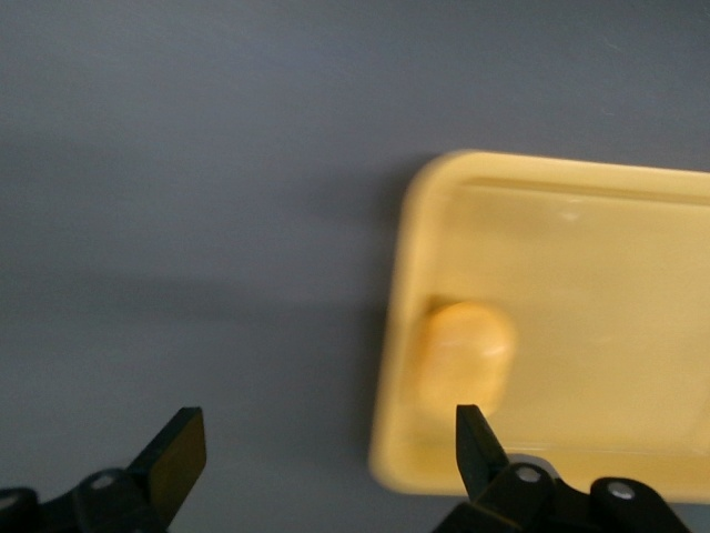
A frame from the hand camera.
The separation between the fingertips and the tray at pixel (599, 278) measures 24.5 cm.
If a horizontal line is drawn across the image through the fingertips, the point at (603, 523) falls below it.
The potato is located 14.0 cm from the end effector's fingertips.
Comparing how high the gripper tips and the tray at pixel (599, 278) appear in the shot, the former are lower.
